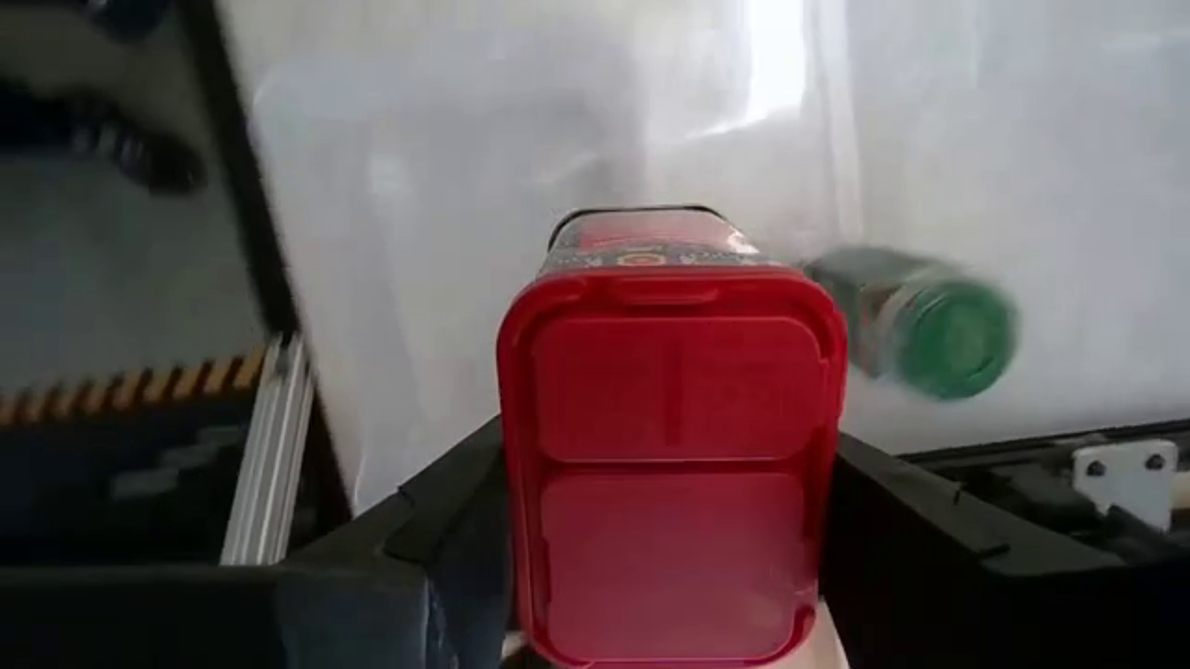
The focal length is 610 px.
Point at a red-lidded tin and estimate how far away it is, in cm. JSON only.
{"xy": [672, 346], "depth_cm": 7.6}
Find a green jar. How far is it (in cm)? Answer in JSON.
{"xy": [932, 318], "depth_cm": 20.4}
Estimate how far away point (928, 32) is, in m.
0.278
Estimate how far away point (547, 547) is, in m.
0.086
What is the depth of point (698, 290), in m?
0.075
